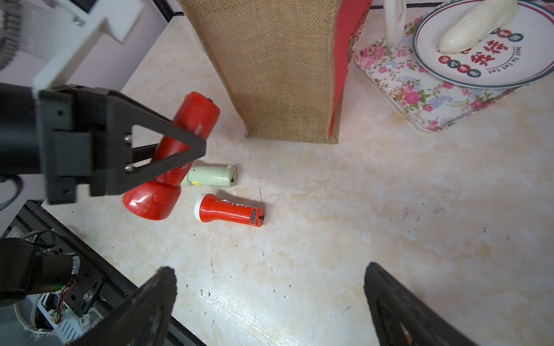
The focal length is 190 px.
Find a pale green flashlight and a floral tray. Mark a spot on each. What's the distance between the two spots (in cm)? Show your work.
Pale green flashlight: at (212, 176), depth: about 36.1 cm
Floral tray: at (399, 77), depth: about 37.1 cm
Difference in the image plane: about 39.5 cm
Depth difference = 37.1 - 36.1 = 1.0 cm
Distance = sqrt(difference in the image plane^2 + depth difference^2) = sqrt(39.5^2 + 1.0^2) = 39.5 cm
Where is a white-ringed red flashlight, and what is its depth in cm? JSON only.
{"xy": [228, 212], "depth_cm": 32.5}
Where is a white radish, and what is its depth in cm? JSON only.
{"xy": [477, 25], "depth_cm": 31.7}
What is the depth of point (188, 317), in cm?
31.7
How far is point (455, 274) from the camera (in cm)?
25.0
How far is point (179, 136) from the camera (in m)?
0.17
